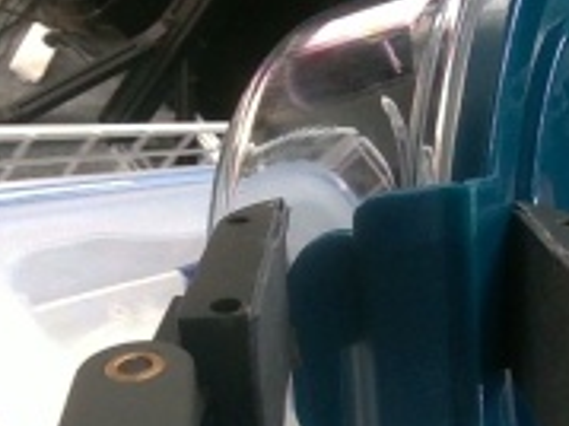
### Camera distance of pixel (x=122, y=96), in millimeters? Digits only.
1742

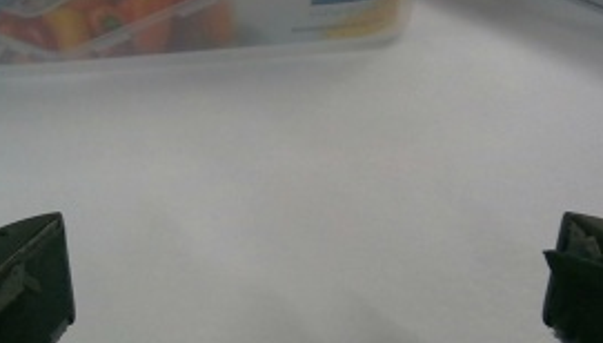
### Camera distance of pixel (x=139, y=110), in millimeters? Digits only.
183

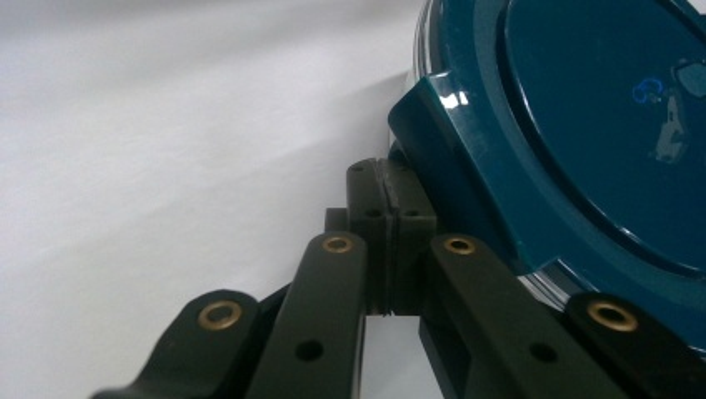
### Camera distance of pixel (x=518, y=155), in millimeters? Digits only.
93

